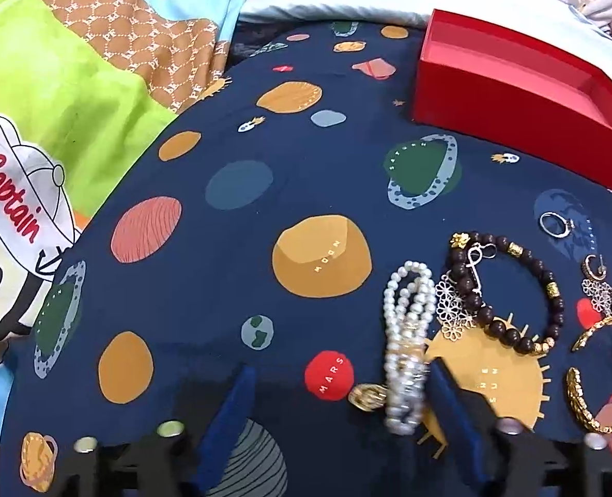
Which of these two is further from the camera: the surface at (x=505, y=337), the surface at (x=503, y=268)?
the surface at (x=503, y=268)
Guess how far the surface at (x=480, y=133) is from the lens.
about 18.4 centimetres
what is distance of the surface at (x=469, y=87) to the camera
about 16.2 centimetres
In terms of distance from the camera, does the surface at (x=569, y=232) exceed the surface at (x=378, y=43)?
no
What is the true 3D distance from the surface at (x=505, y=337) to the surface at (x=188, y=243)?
about 15.9 centimetres
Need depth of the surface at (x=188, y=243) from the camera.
about 16.0 centimetres
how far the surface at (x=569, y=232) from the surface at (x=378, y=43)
about 30.1 centimetres
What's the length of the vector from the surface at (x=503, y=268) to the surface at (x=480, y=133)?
about 10.5 centimetres
